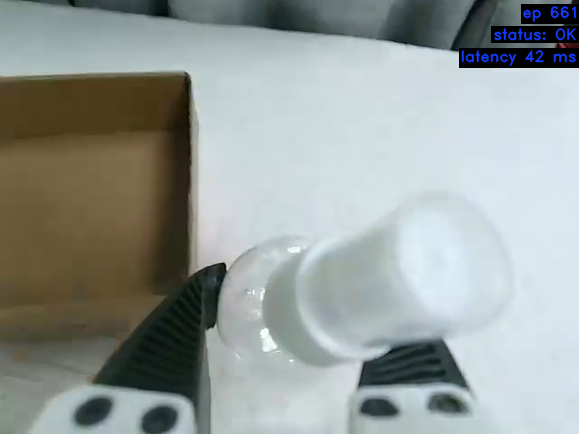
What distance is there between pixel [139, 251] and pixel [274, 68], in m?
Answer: 0.189 metres.
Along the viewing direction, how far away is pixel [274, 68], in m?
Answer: 0.344 metres.
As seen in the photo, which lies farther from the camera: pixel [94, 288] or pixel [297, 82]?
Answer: Pixel [297, 82].
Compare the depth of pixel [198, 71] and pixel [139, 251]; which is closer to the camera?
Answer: Pixel [139, 251].
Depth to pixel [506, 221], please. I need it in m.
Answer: 0.284 metres.
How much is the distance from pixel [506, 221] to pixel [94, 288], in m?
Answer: 0.273 metres.
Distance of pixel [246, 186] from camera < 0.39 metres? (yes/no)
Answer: Yes.
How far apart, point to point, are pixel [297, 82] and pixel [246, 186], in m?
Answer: 0.109 metres.
